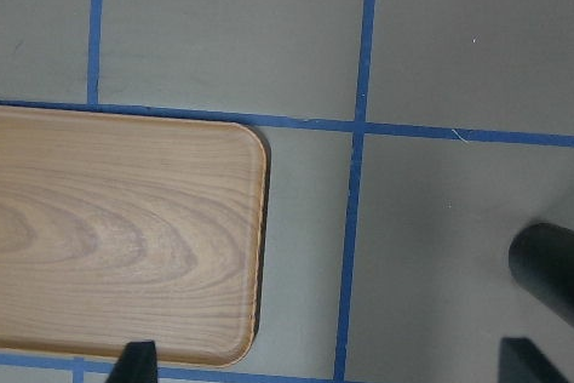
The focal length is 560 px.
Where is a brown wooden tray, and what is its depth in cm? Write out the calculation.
Location: (85, 232)
Edges: (81, 352), (99, 114)
Size in pixels = √((99 - 81)² + (352 - 114)²) = 239 px
True size ≈ 22.2 cm
Distance = focal length · true size / size in pixels = 560 · 22.2 / 239 = 52.0 cm
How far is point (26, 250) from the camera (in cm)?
51.8
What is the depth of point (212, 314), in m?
0.519
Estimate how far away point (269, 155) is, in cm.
51.1
